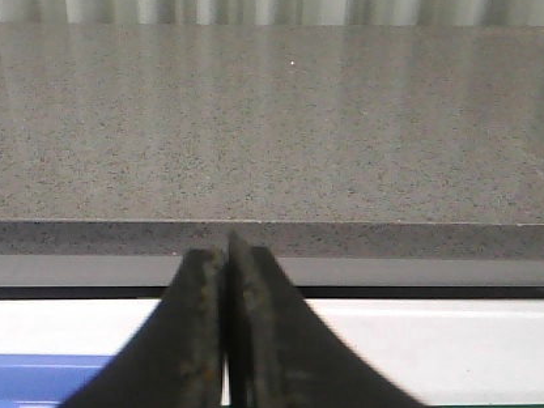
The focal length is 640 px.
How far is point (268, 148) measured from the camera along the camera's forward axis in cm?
72.3

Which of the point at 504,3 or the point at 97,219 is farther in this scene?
the point at 504,3

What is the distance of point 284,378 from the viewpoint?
7.7 cm

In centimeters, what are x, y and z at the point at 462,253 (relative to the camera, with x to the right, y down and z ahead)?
(17.9, 4.5, 63.4)

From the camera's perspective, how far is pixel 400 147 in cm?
73.6

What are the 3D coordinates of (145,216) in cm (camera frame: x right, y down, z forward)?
(-11.9, 1.2, 60.0)

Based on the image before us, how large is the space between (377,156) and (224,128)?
0.183 m

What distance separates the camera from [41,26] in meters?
1.076

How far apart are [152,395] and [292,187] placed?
0.586 metres

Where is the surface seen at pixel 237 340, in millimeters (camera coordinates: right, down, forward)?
(-6, 23, 110)

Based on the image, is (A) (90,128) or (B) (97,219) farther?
(A) (90,128)

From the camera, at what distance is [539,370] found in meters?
0.591

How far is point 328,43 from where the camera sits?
103.7cm

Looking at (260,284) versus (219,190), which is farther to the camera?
(219,190)

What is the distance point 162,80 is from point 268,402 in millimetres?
847

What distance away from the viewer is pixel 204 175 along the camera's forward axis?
668 millimetres

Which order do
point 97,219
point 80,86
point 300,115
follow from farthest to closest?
point 80,86 → point 300,115 → point 97,219

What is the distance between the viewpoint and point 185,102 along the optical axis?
0.823m

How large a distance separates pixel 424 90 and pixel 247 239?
1.303ft

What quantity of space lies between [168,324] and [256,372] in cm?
1.6

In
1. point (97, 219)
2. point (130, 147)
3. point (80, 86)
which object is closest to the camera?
point (97, 219)

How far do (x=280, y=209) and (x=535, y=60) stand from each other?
1.904ft

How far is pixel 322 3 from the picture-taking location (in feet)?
3.489
